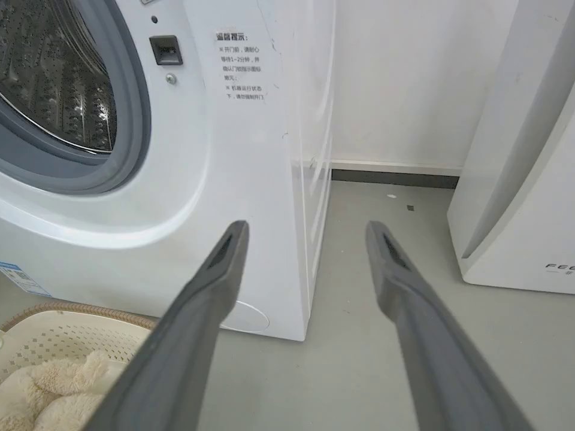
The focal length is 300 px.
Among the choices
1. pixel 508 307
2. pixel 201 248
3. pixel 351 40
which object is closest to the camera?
pixel 201 248

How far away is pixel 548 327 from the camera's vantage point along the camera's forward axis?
513 millimetres

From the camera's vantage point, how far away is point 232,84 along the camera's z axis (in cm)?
22.6

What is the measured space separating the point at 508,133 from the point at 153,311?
0.672 m

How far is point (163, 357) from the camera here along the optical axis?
0.208 feet

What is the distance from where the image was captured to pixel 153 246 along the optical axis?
0.397 meters

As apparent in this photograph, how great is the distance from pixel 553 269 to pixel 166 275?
662mm

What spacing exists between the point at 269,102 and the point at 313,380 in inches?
17.79

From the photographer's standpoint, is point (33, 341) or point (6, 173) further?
point (33, 341)

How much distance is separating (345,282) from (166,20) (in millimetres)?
545

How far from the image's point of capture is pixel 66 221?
444 millimetres

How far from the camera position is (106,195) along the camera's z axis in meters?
0.384

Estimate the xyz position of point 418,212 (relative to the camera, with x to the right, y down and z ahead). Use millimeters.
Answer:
(354, -8, 777)

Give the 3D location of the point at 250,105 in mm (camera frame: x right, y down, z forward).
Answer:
(-29, -88, 234)

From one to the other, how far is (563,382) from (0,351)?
2.887ft

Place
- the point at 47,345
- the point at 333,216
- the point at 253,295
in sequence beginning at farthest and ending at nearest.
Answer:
the point at 333,216
the point at 47,345
the point at 253,295

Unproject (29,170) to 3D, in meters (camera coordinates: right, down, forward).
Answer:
(-0.336, -0.058, 0.389)

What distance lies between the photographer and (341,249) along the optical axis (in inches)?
27.65

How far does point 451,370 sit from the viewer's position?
0.060 meters

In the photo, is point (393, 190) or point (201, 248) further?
point (393, 190)

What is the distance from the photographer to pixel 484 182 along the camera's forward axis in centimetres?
50.1

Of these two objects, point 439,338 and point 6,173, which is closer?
point 439,338

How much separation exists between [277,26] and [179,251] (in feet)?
0.976
